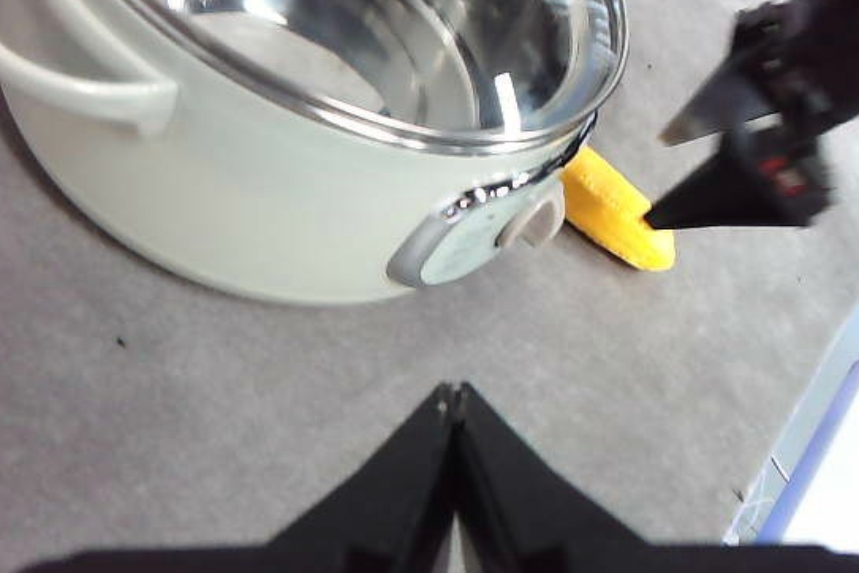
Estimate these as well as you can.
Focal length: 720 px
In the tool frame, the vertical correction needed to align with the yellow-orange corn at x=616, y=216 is 5.4 centimetres down.
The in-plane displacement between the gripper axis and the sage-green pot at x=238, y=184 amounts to 7.2 centimetres to the left and 1.2 centimetres up.
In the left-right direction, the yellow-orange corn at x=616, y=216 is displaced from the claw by 9.8 centimetres to the right.
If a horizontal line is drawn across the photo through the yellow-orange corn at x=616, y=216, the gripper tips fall below it.
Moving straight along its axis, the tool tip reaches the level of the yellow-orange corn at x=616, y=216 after 30.0 centimetres.
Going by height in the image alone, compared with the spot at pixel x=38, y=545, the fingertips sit higher.
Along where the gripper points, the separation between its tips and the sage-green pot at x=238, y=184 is 11.8 centimetres.
